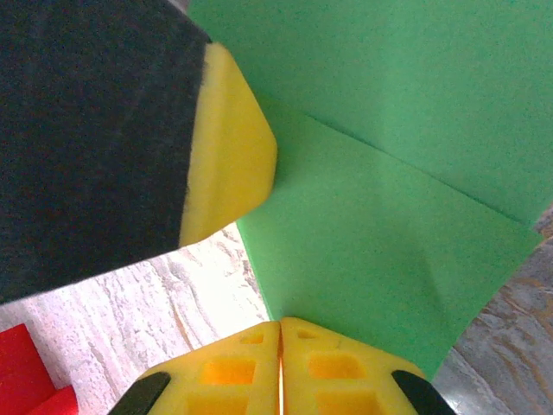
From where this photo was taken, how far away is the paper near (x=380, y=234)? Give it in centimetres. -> 8.3 centimetres
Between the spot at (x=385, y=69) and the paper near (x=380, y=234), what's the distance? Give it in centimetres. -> 3.8 centimetres
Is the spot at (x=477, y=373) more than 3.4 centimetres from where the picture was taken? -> yes
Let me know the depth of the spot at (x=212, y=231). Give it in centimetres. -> 6.1 centimetres
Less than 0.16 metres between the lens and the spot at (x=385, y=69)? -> yes
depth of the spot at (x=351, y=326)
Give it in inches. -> 3.5 inches
